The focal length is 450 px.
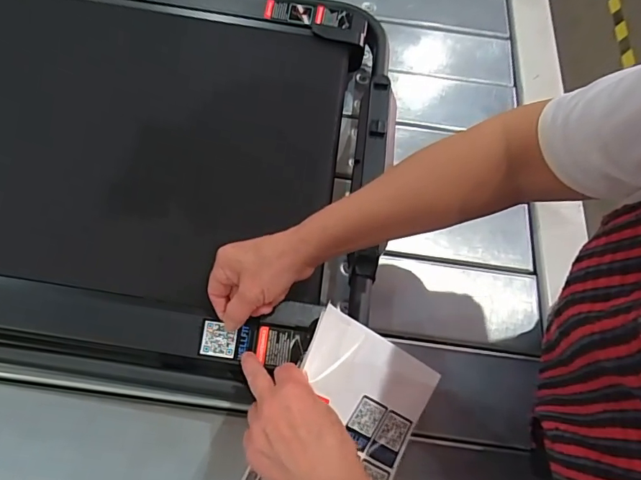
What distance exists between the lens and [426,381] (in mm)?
462

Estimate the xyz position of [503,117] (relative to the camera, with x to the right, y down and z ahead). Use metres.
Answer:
(0.140, -0.095, 0.355)

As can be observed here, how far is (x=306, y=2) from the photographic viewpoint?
632 millimetres

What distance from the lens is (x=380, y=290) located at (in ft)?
1.737

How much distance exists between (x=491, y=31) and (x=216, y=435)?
70.9cm

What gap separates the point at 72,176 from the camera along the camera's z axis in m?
0.486

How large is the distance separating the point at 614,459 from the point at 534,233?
361 mm

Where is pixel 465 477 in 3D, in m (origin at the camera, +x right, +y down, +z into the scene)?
(0.144, 0.238, 0.463)

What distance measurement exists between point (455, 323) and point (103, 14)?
59.3 centimetres

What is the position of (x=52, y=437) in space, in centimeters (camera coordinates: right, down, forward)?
(-26.7, 19.7, 43.6)

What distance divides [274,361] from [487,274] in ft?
0.971

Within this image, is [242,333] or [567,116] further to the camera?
[242,333]

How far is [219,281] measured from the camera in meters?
0.402

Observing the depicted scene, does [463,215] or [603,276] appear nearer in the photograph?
[603,276]

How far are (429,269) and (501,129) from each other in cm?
23.8

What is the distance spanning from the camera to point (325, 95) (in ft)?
1.928

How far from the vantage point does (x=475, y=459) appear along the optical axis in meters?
0.470

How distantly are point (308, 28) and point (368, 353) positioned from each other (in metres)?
0.432

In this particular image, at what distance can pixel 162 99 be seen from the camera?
0.537 metres

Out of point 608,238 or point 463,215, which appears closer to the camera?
point 608,238

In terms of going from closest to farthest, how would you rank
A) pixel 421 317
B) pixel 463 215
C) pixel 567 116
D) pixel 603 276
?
pixel 603 276 → pixel 567 116 → pixel 463 215 → pixel 421 317

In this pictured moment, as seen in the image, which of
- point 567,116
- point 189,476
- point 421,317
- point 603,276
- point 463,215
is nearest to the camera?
point 603,276

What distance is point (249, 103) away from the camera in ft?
1.875
